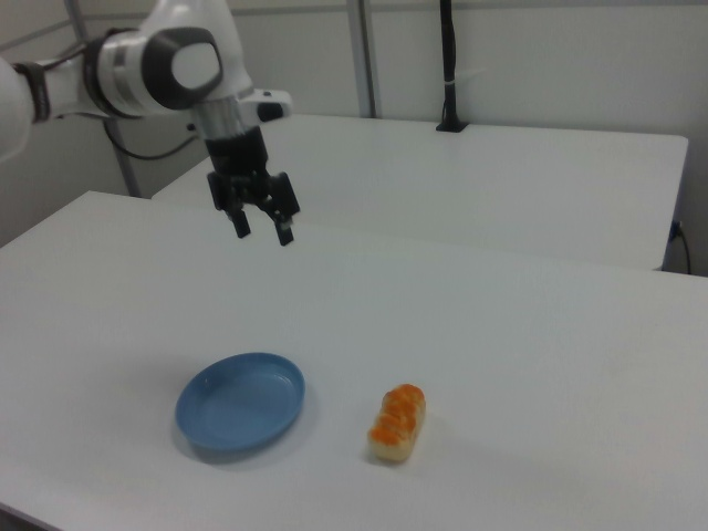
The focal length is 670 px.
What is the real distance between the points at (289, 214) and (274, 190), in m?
0.04
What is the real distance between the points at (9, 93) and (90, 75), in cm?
20.0
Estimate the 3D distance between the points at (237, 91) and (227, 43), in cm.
5.9
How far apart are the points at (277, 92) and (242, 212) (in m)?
0.19
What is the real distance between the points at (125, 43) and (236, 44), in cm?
14.0
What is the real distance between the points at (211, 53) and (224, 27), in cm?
5.2
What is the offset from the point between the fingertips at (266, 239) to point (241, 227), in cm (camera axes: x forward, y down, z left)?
1.8, -1.9, 3.8
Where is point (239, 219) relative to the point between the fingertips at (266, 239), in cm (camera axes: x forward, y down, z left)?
1.3, -3.0, 4.1
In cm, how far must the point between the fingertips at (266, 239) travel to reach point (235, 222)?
5.3
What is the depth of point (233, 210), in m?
0.97
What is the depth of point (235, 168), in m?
0.88
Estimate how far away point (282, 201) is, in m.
0.89
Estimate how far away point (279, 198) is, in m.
0.88
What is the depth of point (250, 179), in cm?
90.2
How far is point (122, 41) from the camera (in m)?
0.76
